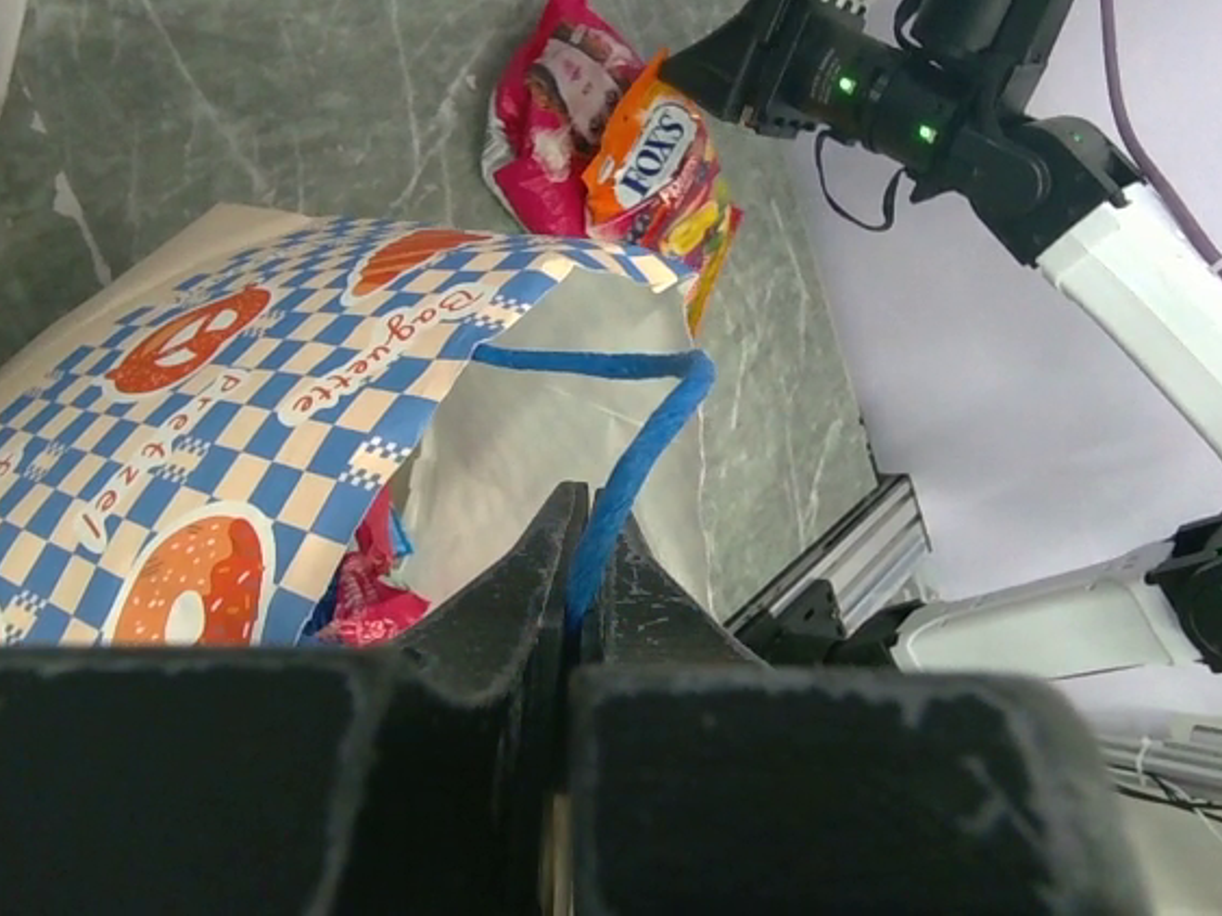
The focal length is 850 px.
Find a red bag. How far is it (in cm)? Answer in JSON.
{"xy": [561, 85], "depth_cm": 54.1}
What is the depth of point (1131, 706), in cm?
84.6
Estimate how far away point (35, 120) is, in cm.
39.6
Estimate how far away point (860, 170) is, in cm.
82.5
